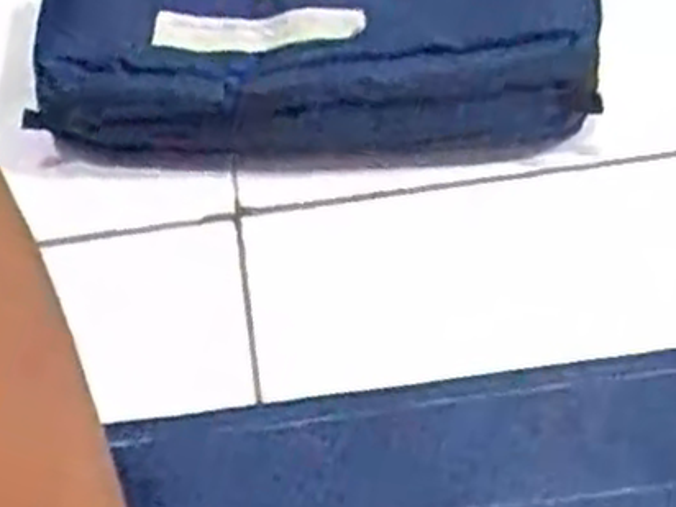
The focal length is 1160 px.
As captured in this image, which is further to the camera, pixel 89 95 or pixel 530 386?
pixel 89 95

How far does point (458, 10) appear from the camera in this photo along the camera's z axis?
524mm

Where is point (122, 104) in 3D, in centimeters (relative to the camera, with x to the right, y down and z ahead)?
(-10.2, -7.0, 54.0)

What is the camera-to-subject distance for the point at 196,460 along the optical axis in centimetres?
44.8

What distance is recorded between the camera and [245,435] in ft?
1.509

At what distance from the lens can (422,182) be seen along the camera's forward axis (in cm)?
54.8

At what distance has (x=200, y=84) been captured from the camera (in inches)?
21.13

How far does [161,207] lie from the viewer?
0.550m

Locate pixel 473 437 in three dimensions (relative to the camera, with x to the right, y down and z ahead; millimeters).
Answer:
(51, 70, 455)

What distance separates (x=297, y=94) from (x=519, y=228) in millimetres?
127

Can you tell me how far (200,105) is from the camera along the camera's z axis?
540 millimetres

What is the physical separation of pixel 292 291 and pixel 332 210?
5.7cm

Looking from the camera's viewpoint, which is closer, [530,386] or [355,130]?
[530,386]

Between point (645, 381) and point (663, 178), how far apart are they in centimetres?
13.2

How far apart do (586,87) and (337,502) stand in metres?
0.224

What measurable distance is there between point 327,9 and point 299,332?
167 millimetres

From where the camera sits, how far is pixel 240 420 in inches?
18.32

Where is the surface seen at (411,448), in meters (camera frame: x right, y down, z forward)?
(0.027, 0.074, 0.454)

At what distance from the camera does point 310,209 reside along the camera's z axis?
1.786 ft

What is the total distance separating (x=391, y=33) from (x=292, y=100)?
55 mm

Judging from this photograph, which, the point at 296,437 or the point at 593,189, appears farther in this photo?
the point at 593,189
